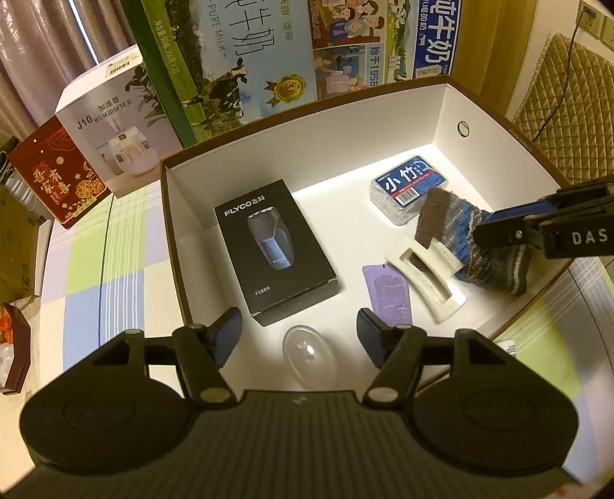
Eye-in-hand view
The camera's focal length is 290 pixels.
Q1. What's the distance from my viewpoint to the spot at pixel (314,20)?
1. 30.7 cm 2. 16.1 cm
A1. 1

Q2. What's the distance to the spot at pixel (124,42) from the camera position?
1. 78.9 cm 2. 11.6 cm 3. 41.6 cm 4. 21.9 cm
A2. 1

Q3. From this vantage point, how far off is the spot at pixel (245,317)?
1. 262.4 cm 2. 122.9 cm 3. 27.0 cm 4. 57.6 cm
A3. 3

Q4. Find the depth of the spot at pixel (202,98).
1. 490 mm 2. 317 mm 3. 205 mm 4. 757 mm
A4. 2

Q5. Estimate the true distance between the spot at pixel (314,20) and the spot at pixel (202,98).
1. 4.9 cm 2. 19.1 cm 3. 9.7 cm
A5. 2

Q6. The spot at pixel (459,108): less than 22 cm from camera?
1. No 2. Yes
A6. 1

